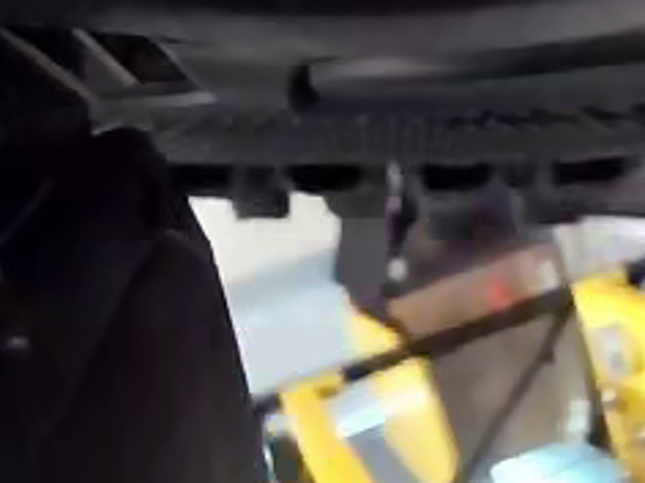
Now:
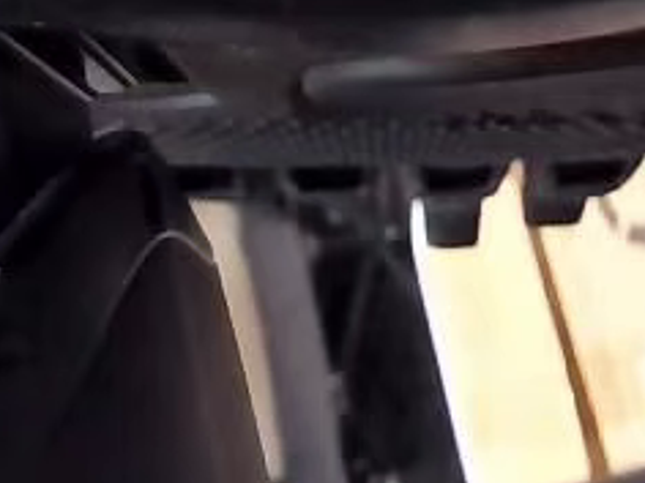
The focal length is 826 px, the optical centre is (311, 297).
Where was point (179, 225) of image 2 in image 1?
on the gripper
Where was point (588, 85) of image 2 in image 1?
on the gripper
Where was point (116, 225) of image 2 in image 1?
on the gripper
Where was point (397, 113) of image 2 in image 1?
on the gripper
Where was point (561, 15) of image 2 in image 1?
on the gripper
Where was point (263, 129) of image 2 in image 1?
on the gripper
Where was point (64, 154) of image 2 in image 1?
on the gripper
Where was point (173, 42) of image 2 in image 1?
on the gripper
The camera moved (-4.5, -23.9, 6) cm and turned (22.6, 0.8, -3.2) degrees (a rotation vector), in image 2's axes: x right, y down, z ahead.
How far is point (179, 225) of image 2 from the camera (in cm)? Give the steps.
Same point in image 1: it moves with the camera, so can't triangulate
Depth ≈ 7.6 cm
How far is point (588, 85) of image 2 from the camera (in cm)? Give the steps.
Same point in image 1: it moves with the camera, so can't triangulate
Depth ≈ 7.2 cm
